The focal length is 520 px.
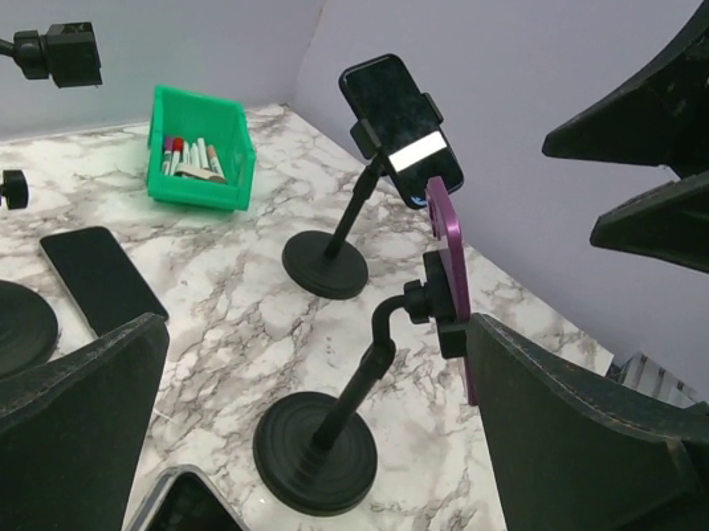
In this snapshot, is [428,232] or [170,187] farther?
[428,232]

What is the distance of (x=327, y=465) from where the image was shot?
441mm

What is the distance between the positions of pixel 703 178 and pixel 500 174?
0.621 meters

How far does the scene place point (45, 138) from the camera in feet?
2.082

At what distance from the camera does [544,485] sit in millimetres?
95

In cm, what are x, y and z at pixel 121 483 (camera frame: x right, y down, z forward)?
(-5.3, 5.0, 11.7)

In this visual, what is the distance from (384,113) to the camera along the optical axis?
0.494 meters

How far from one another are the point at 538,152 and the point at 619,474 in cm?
77.3

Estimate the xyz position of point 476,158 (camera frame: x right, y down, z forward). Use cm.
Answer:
(19.5, -17.2, 83.6)

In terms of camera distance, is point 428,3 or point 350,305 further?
point 428,3

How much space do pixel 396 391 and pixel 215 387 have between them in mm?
192

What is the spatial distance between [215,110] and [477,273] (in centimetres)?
45.2

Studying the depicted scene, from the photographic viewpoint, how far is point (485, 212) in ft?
2.810

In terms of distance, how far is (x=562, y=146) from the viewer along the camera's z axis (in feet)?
1.008

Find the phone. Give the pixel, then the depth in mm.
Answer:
(456, 246), 276 mm

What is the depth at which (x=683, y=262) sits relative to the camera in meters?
0.233

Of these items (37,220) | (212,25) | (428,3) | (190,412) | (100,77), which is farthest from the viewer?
(428,3)

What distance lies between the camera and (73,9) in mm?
579
